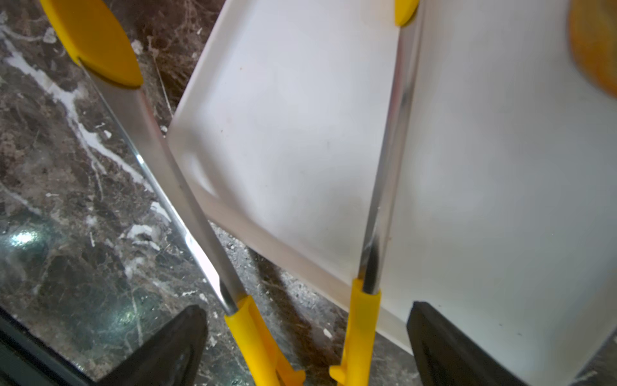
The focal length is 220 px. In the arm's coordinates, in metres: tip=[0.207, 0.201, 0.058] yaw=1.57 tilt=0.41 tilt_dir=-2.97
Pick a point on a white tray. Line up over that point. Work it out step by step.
White tray: at (502, 247)
Going straight down, the gripper lands at: (314, 269)
Error right in the picture ≈ 0.114 m
Error up in the picture ≈ 0.019 m
Picture right, in the arm's axes = (cos(yaw), sin(yaw)) = (cos(1.57), sin(1.57)) = (0.001, 1.000)
Picture up, in the arm's axes = (-sin(yaw), cos(yaw)) = (-1.000, 0.001)
Move = error right × picture right + error up × picture up = 0.114 × (0.001, 1.000) + 0.019 × (-1.000, 0.001) = (-0.019, 0.114) m
Goal = tip + move = (0.207, 0.201) + (-0.019, 0.114) = (0.188, 0.315) m
Length of the move = √((-0.019)² + 0.114²) = 0.116 m
Lined up to begin with (within 0.02 m)? 0.116 ≥ 0.02, so no
